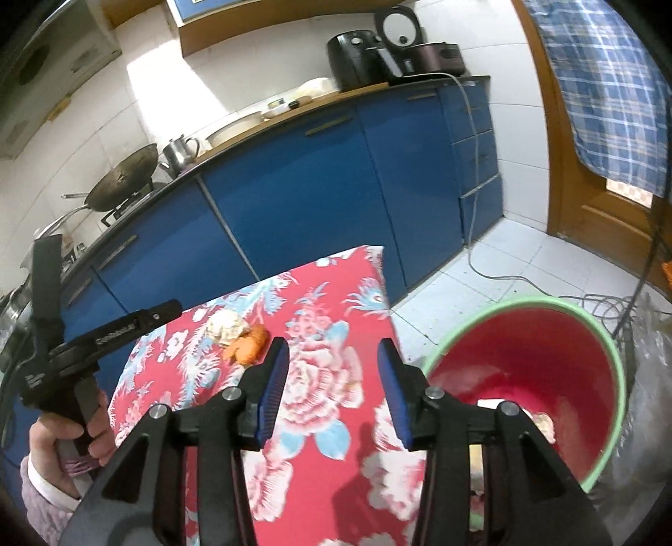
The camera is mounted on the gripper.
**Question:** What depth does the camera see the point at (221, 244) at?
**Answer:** 62.6 centimetres

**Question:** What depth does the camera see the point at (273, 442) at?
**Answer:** 21.3 centimetres

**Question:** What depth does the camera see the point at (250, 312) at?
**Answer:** 39.6 centimetres

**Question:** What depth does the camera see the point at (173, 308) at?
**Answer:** 20.8 centimetres

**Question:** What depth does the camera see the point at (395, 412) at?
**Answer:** 8.2 centimetres

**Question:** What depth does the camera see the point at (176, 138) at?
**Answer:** 74.5 centimetres

